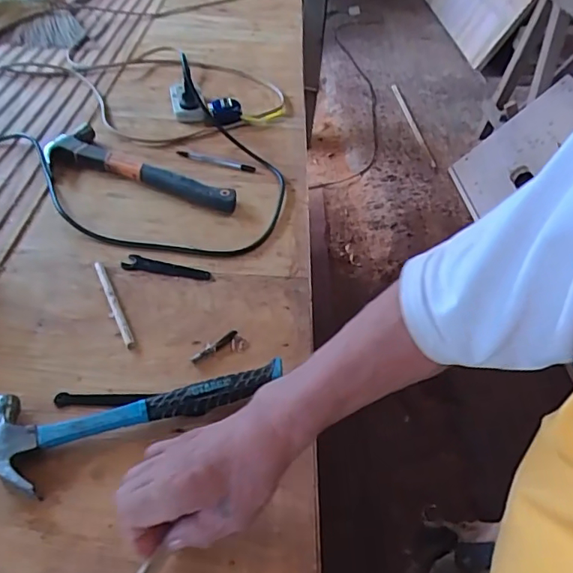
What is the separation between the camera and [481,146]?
2.276 metres

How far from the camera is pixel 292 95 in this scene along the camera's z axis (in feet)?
3.414

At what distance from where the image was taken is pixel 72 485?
445 mm

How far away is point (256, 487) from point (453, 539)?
1.195 feet

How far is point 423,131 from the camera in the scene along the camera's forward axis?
8.803ft

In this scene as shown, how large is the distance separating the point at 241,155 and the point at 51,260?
14.04 inches

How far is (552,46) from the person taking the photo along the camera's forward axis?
2.334 metres

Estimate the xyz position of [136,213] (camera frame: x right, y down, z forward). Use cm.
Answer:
(-21.6, -10.5, 73.3)

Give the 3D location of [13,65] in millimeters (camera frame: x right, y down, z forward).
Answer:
(-551, -447, 1029)

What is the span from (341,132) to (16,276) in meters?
2.311

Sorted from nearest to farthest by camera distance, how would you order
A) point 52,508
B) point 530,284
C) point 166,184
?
point 530,284, point 52,508, point 166,184

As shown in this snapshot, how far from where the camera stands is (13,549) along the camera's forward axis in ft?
1.333

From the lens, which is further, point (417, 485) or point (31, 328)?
point (417, 485)

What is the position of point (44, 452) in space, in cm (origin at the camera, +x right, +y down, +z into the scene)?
(-21.8, 15.0, 45.9)

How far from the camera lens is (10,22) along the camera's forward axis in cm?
117.6

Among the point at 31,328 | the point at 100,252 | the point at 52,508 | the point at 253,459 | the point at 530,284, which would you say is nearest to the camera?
the point at 530,284

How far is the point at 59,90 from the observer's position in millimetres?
993

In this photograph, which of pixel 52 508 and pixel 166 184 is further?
pixel 166 184

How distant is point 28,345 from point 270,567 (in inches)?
13.48

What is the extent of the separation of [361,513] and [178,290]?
927 millimetres

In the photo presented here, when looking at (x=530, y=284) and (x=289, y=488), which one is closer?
(x=530, y=284)

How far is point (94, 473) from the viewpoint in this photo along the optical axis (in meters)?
0.454

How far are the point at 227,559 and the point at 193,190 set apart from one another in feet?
1.638
